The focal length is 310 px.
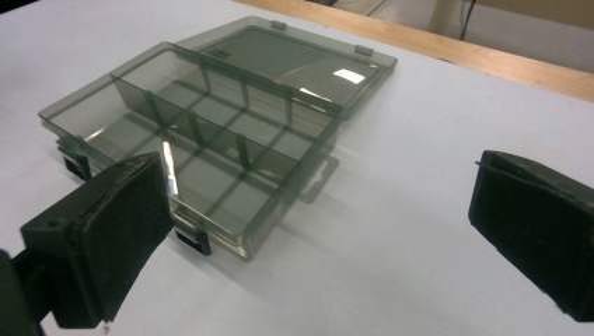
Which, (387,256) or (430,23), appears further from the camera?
(430,23)

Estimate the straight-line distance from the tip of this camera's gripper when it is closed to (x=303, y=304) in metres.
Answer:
0.10

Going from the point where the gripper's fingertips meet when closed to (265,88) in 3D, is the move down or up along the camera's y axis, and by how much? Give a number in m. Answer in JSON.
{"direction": "up", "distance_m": 0.076}

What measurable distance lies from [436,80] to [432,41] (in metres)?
0.13

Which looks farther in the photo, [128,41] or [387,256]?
[128,41]

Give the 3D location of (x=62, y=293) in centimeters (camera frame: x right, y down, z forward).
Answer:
(-4.4, 2.3, 5.6)

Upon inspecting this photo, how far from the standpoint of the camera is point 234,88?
0.948 feet

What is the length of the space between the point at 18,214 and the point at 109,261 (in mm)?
231

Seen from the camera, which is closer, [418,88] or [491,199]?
[491,199]

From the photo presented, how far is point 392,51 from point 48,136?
1.212ft

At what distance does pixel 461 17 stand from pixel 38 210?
5.191 ft

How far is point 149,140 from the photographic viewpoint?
0.879 ft

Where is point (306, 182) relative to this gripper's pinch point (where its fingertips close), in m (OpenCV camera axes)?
(-0.001, 0.005, 0.126)

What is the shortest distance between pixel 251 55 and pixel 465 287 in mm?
309

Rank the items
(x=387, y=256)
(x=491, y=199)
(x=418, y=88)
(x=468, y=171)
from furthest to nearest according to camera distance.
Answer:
(x=418, y=88)
(x=468, y=171)
(x=387, y=256)
(x=491, y=199)

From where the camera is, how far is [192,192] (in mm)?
233

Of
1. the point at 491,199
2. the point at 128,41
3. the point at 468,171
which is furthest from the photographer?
the point at 128,41

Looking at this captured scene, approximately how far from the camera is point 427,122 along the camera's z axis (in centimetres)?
28.4

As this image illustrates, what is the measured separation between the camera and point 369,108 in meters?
0.30

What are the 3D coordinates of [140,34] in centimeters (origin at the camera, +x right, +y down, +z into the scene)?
(-20.6, -17.7, 40.0)

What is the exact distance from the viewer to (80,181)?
241mm

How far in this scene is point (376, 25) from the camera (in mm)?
448

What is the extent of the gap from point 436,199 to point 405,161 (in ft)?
0.13

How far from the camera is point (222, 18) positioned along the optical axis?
0.42m

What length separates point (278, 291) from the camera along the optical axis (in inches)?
7.39

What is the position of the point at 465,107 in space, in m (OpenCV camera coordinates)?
(0.166, -0.059, 0.297)

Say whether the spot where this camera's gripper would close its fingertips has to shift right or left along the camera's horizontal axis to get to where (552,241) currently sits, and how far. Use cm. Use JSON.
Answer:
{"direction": "right", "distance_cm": 4.8}
